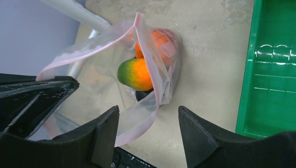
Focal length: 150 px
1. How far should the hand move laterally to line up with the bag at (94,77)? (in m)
left: 0.194 metres
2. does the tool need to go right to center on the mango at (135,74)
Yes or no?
no
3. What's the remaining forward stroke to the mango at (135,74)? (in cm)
11.8 centimetres
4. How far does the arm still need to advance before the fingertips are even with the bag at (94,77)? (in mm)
306 millimetres
